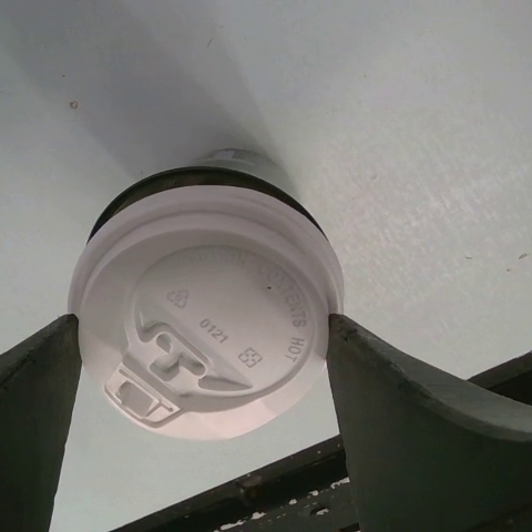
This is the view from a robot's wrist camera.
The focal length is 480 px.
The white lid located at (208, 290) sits 13 millimeters from the gripper's fingertips.
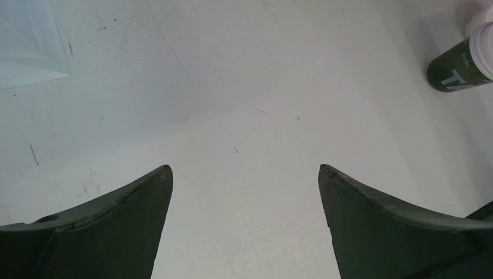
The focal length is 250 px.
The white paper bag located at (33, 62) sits 277 millimeters from the gripper's fingertips.
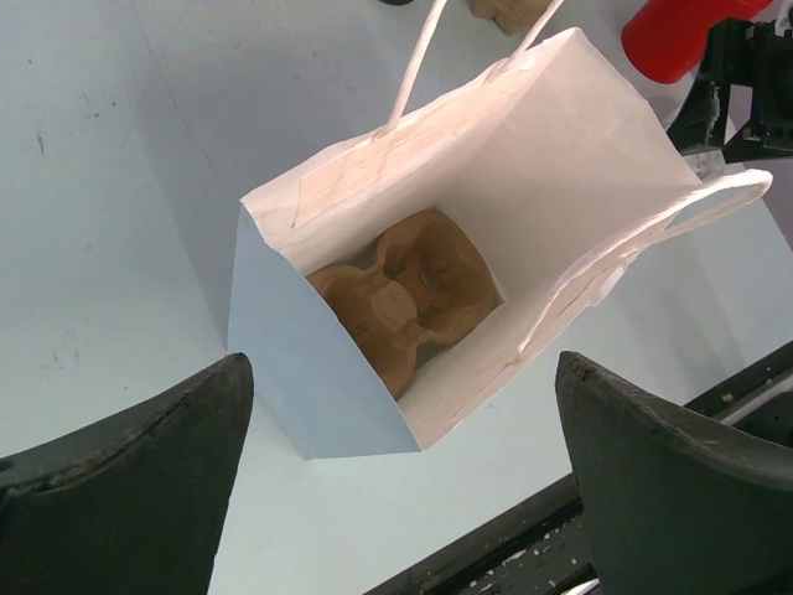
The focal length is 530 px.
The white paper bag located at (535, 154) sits 251 millimeters from the gripper's fingertips.
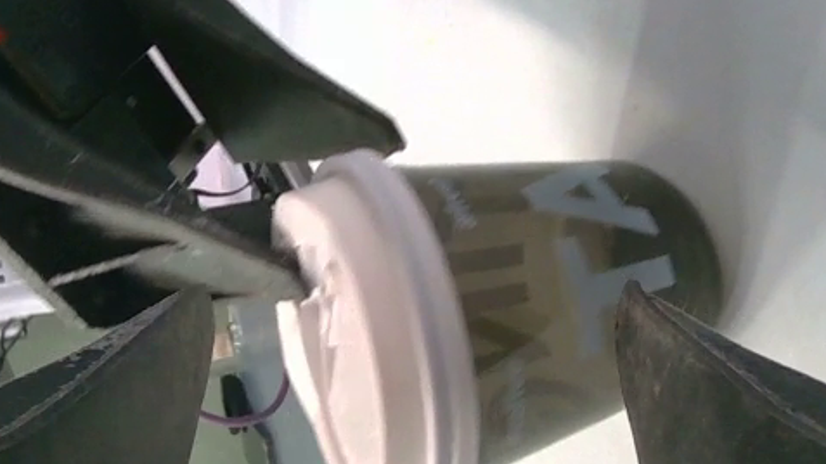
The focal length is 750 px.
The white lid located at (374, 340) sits 10 millimeters from the gripper's fingertips.
